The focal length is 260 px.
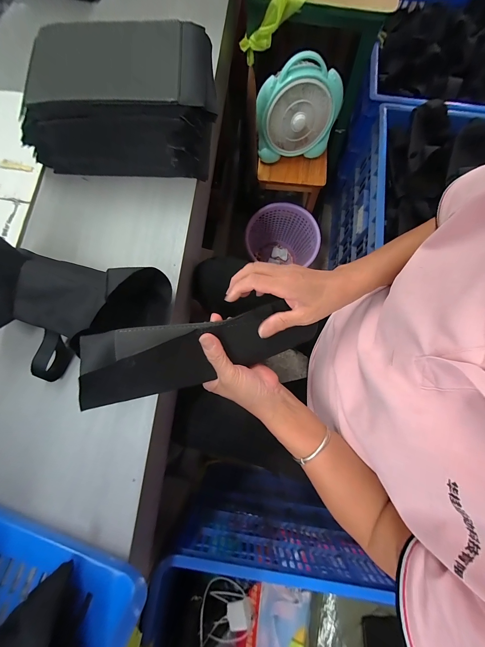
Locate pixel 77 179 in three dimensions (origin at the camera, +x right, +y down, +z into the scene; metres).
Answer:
(-0.311, -0.272, 0.483)

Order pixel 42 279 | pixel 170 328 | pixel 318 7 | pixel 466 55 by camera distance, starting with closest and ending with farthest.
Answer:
pixel 170 328
pixel 42 279
pixel 318 7
pixel 466 55

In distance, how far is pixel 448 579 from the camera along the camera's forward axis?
177mm

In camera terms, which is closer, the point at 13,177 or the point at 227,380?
the point at 227,380

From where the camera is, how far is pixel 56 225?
472 mm

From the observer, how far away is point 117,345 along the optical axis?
0.280 meters

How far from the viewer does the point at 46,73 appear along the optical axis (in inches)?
15.78

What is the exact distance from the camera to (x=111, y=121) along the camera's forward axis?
0.388 metres

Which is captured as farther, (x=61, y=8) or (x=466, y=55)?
(x=466, y=55)

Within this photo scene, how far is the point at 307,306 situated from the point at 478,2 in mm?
1474

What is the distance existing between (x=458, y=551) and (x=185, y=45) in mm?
656

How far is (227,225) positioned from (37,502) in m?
0.868

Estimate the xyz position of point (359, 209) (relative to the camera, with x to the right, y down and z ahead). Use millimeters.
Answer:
(415, -402, 905)

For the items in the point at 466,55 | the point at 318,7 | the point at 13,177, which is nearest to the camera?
the point at 13,177

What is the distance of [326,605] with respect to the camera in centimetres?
54.5

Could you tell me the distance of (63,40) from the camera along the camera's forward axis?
0.384m

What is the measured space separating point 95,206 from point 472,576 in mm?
645

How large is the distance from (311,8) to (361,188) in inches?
19.16

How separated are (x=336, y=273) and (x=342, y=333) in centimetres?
11.9

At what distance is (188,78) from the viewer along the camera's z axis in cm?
38.0

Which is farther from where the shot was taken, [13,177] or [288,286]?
[13,177]

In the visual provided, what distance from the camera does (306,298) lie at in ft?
0.995

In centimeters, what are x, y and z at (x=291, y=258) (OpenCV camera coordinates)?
(22.7, -29.9, 118.2)
